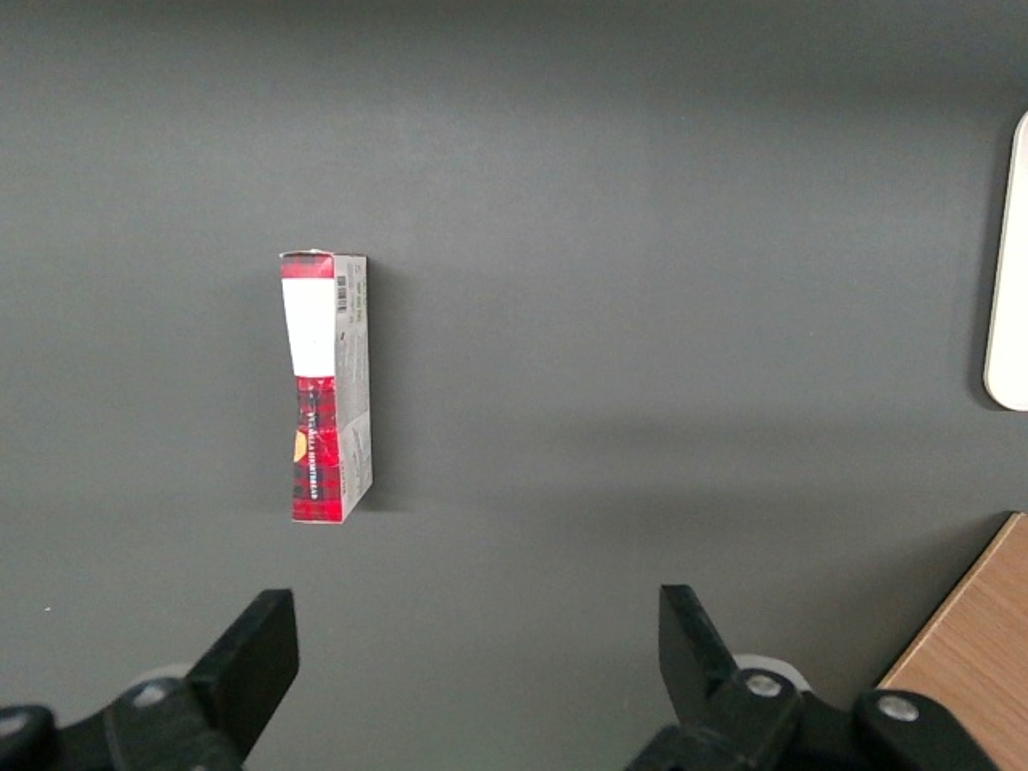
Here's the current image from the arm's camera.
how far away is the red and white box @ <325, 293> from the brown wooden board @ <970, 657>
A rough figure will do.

~0.62 m

